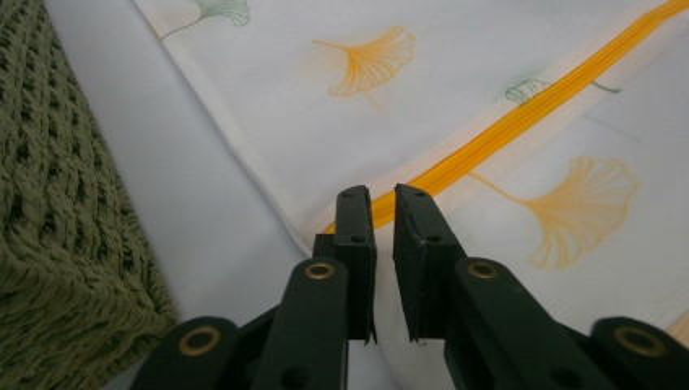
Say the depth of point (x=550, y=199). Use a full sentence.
From the viewpoint of this photo, point (x=550, y=199) is 125 millimeters away.
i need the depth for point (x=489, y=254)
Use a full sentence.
The range from the camera to point (x=489, y=254) is 113 millimeters.
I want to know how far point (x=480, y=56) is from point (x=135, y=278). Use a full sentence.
A string stretched from point (x=480, y=56) to point (x=135, y=278) would measure 186 millimeters.
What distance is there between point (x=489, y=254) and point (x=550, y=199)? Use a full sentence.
The real-world distance between point (x=489, y=254) and point (x=550, y=199) is approximately 34 millimeters.
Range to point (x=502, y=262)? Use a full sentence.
From where the picture was taken, point (x=502, y=262) is about 111 millimeters away.
